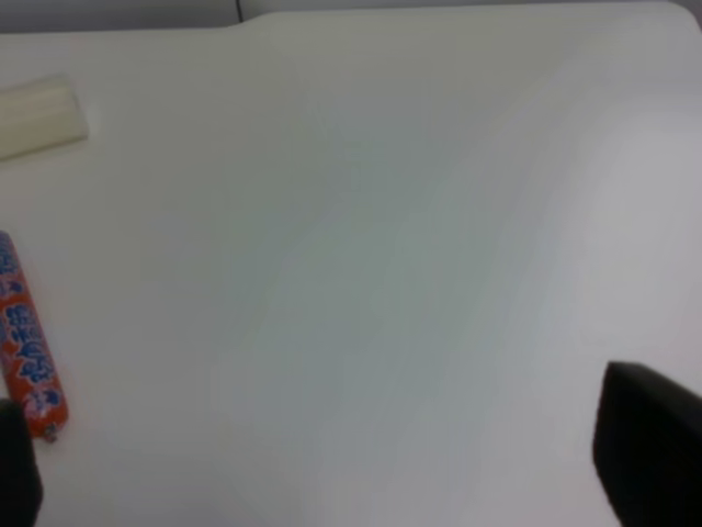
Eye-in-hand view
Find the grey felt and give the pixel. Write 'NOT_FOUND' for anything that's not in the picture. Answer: NOT_FOUND
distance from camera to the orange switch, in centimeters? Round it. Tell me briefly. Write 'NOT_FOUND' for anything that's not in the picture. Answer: NOT_FOUND
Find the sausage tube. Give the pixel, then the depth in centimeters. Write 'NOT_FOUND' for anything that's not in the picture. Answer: (25, 340), 40 cm
